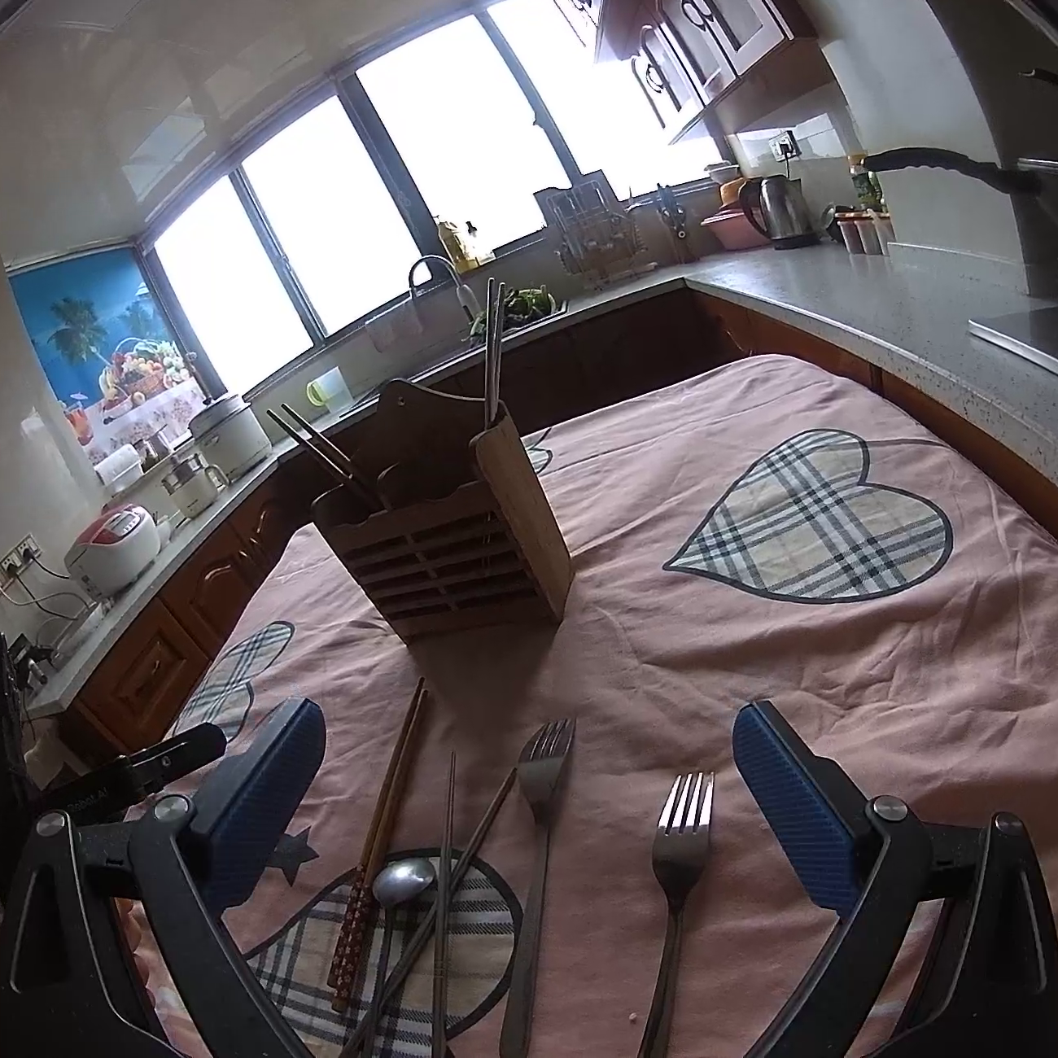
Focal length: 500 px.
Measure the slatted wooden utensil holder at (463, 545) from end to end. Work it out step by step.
Physical size ≈ 18.4 cm
Opposite edges: (379, 398), (483, 625)
Apparent size = sqrt((483 - 379)^2 + (625 - 398)^2) = 250 px
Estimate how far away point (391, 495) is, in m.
0.315
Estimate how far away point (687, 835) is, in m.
0.176
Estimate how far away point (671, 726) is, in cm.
23.6
